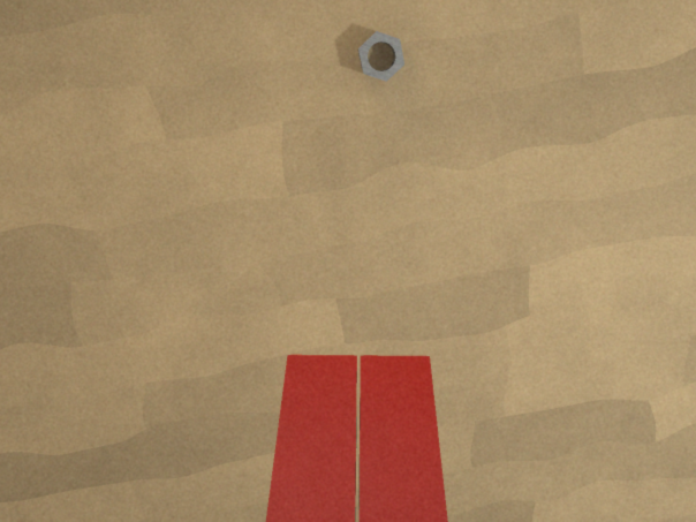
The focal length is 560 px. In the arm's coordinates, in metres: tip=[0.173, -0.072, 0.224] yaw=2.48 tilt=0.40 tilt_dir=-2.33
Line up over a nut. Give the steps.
Nut: at (396, 55)
Spot straight below the gripper: (345, 198)
Gap right in the picture: about 0.023 m
Gap up in the picture: about 0.068 m
Picture right, in the arm's axes = (cos(yaw), sin(yaw)) = (cos(2.48), sin(2.48)) = (-0.789, 0.614)
Picture up, in the arm's axes = (-sin(yaw), cos(yaw)) = (-0.614, -0.789)
Move = gap right * picture right + gap up * picture up = 0.023 * (-0.789, 0.614) + 0.068 * (-0.614, -0.789) = (-0.060, -0.040) m
Target = tip + move = (0.173, -0.072) + (-0.060, -0.040) = (0.113, -0.112) m
Length of the move = sqrt((-0.060)^2 + (-0.040)^2) = 0.072 m
Lined up to begin with (within 0.02 m)? 0.072 >= 0.02, so no
